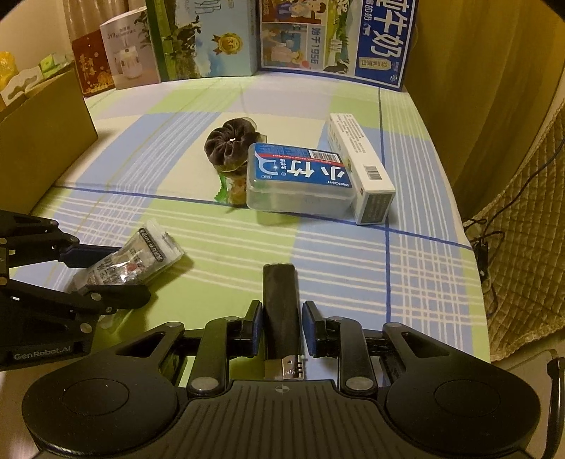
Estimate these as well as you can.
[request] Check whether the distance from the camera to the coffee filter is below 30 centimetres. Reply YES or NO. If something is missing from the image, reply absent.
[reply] absent
[request] Looking at this photo, is the point at (122, 128) or the white carton farther from where the picture was taken? If something is missing from the image, reply absent.
[reply] the point at (122, 128)
[request] Pick the nearer of the dark scrunchie and the point at (262, 63). If something is missing from the image, reply absent.
[reply] the dark scrunchie
[request] Camera-to-checked tablecloth at (353, 268) range? A rough figure will do. If something is missing from the image, reply absent.
[reply] 20 centimetres
